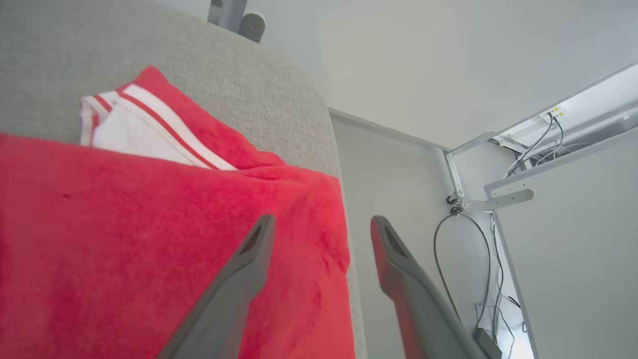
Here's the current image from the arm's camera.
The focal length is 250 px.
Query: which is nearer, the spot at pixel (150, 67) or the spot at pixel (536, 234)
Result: The closer one is the spot at pixel (150, 67).
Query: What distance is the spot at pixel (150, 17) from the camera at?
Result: 9.1 inches or so.
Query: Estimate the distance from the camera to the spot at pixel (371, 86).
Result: I'd say 27.4 inches.
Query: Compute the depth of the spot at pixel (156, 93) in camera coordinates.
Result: Depth: 7.1 inches.
